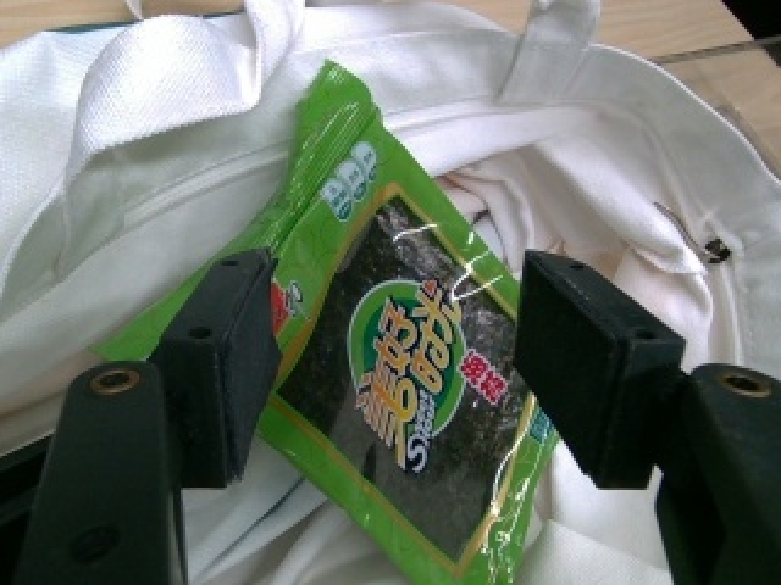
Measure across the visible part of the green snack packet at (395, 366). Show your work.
Actual size ≈ 12.8 cm
Edges: (270, 204), (524, 532)
Size in the image = √((524 − 270)² + (532 − 204)²) = 415 px
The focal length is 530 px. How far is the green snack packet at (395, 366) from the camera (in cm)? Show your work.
Distance from the camera = focal length × actual size ÷ size in the image = 530 × 12.8 ÷ 415 = 16.3 cm
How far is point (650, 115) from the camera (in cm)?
20.3
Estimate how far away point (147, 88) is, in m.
0.117
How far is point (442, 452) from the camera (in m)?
0.163
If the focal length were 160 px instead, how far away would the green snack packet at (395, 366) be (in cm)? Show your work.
Distance from the camera = focal length × actual size ÷ size in the image = 160 × 12.8 ÷ 415 = 4.9 cm
